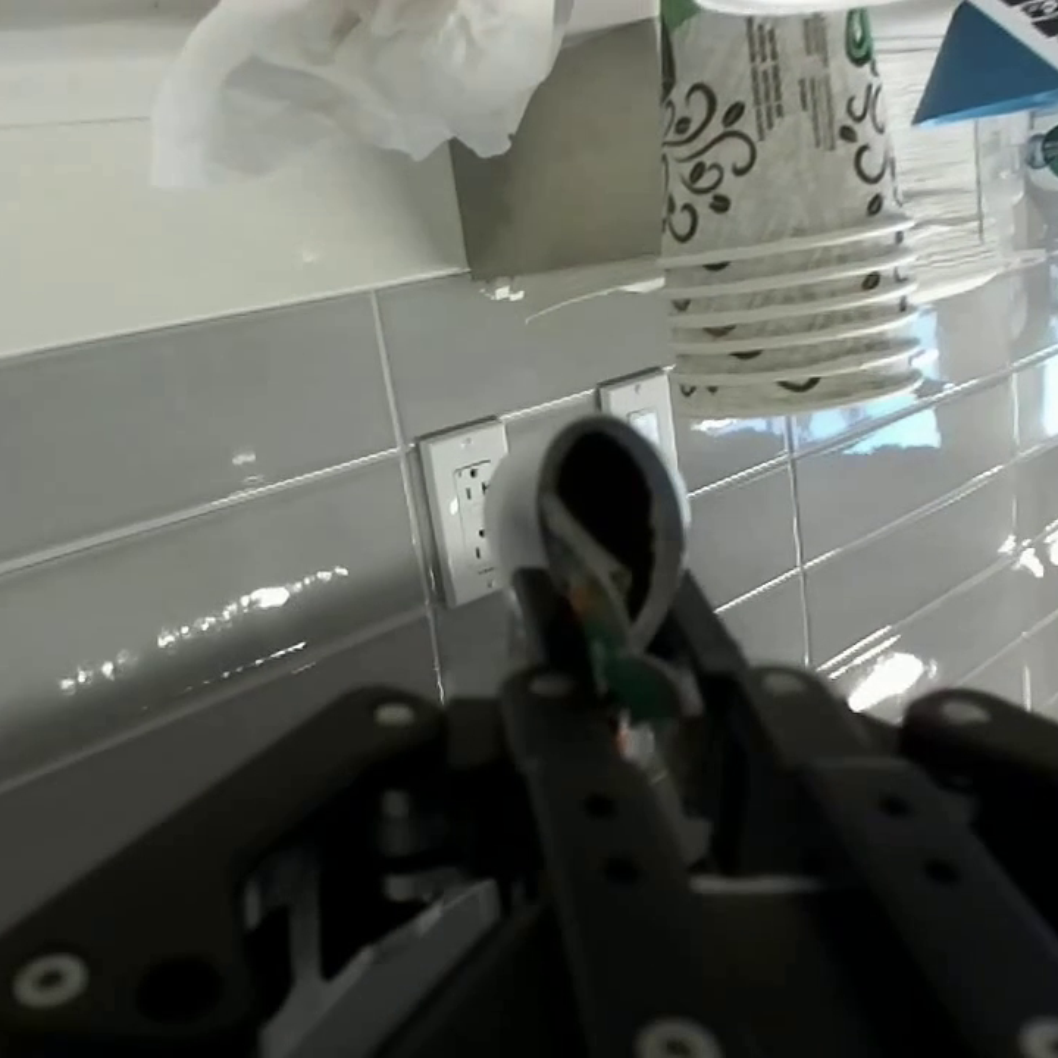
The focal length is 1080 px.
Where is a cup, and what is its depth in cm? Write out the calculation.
Pixel: (779, 149)
Opposite edges: (663, 136), (888, 136)
Size in the image = 888 - 663 = 225 px
Actual size: about 7.2 cm
Depth = focal length * actual size / size in the image = 1080 * 7.2 / 225 = 34.6 cm
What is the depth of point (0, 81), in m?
0.421
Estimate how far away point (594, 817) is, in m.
0.095
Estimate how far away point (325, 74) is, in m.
0.372
